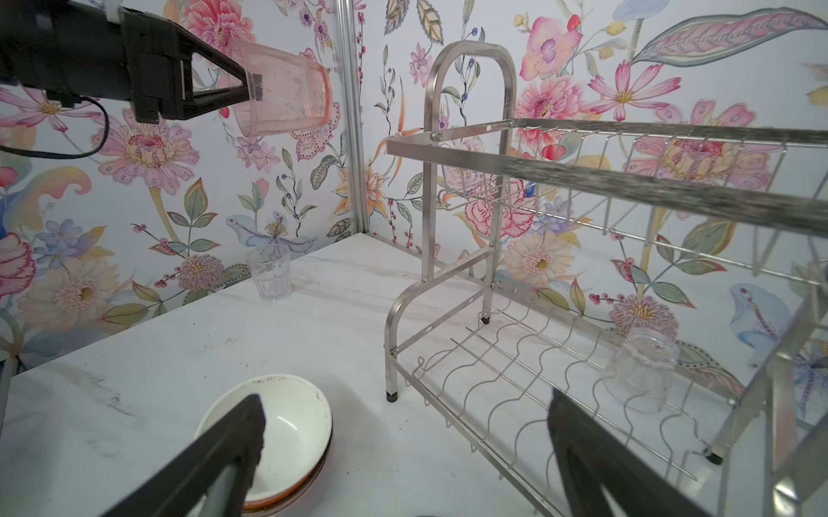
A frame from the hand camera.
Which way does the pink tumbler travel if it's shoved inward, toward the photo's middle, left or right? right
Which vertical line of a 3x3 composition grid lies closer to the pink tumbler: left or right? left
